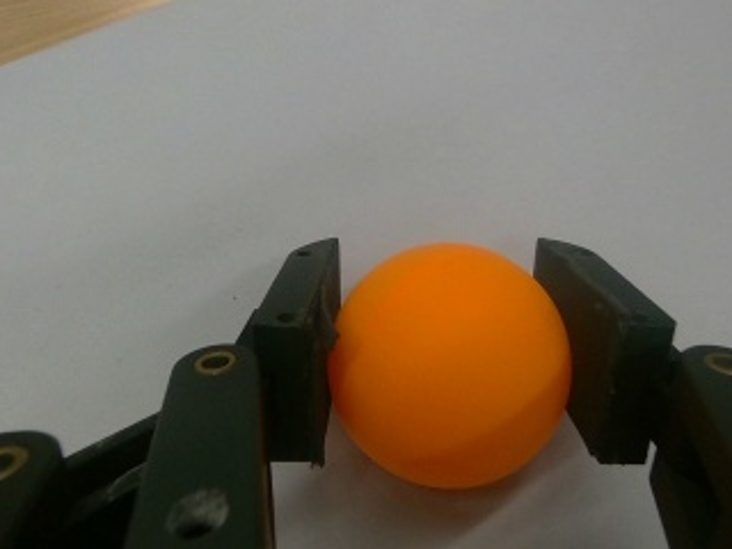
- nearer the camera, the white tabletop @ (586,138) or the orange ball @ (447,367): The orange ball
